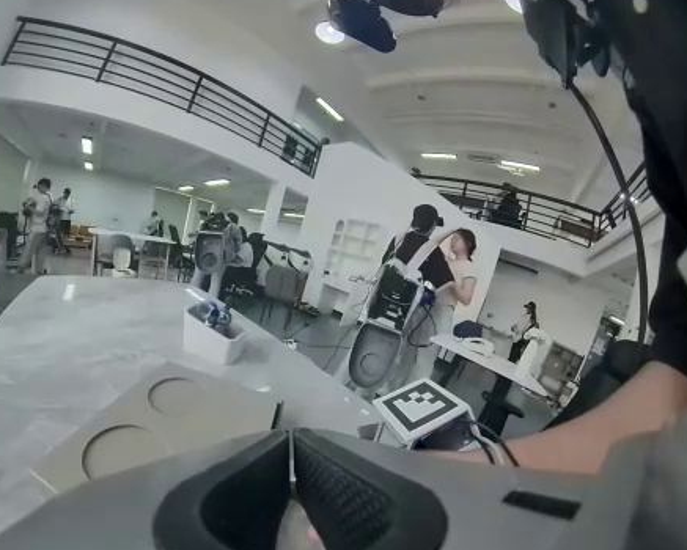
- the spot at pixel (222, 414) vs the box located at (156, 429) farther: The spot at pixel (222, 414)
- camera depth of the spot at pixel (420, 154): 7.45 m
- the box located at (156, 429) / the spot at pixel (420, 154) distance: 8.76 m
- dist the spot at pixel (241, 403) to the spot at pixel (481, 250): 3.86 m
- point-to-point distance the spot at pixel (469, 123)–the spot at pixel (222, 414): 7.80 m
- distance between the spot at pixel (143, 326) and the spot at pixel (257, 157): 4.50 m
